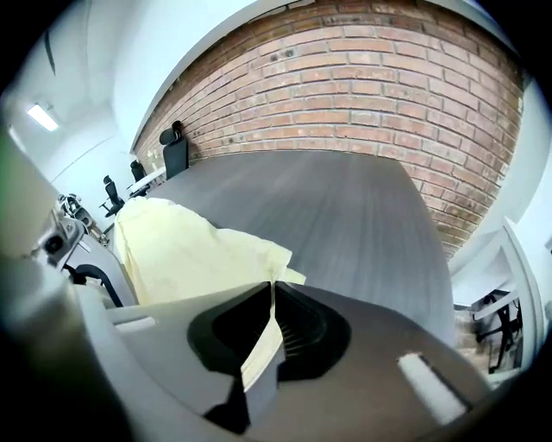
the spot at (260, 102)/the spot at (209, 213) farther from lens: The spot at (260, 102).
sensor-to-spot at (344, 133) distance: 44.2 centimeters.
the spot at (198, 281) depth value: 15.3 centimeters.
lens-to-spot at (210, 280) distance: 15.2 centimeters.
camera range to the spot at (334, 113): 41.1 centimeters.
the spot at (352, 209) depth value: 22.9 centimeters.
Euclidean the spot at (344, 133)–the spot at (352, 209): 41.9 centimeters.
